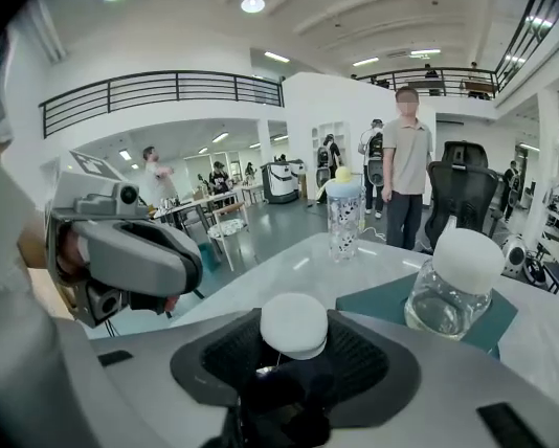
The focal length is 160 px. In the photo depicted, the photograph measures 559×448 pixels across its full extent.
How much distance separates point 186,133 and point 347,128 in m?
3.817

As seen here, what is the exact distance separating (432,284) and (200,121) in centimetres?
429.8

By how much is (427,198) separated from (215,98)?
5.128 meters

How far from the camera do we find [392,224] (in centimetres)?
116.7

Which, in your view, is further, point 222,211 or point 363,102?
point 363,102

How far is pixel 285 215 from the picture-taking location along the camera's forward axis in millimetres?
3208

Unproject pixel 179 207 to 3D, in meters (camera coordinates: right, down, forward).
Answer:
(-1.055, -0.179, 1.537)

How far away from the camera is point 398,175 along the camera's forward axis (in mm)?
1016

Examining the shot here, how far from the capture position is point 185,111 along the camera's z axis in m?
2.770

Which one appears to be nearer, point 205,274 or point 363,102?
point 205,274

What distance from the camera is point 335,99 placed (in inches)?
118.12

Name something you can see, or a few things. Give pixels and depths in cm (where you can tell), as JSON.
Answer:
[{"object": "jar", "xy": [452, 297]}, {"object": "patterned bottle", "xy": [343, 216], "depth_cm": 34.0}, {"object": "teal mat", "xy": [375, 303], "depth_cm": 16.1}, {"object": "person", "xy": [408, 163], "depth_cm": 93.8}]

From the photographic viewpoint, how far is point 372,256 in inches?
15.95

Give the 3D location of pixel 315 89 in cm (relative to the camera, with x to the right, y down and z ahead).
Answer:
(81.9, -335.5, 320.4)

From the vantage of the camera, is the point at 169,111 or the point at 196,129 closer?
the point at 169,111

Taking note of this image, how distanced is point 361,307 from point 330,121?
413.4 centimetres

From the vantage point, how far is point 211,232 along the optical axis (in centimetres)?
158.5

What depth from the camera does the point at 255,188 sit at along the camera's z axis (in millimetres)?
4324
